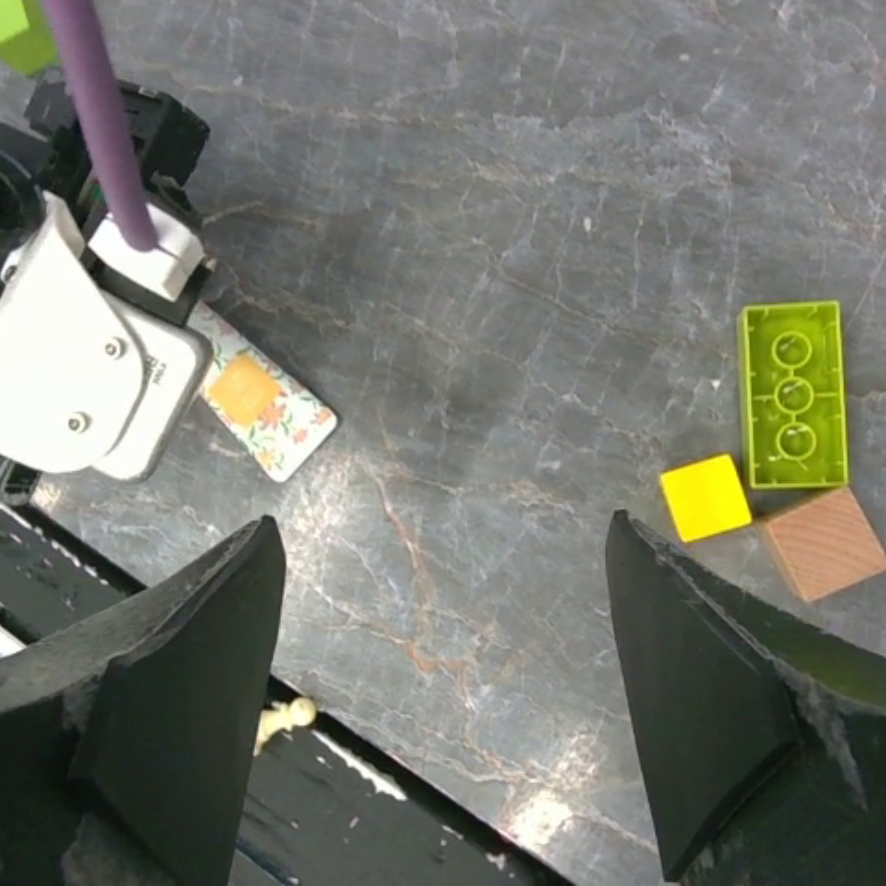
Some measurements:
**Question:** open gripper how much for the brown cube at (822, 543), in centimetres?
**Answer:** about 3.2 cm

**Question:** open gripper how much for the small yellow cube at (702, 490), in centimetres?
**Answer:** about 2.6 cm

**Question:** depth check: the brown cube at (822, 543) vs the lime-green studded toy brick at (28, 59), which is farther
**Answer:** the lime-green studded toy brick

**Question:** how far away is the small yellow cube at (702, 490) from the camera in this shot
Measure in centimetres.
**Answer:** about 27.7 cm

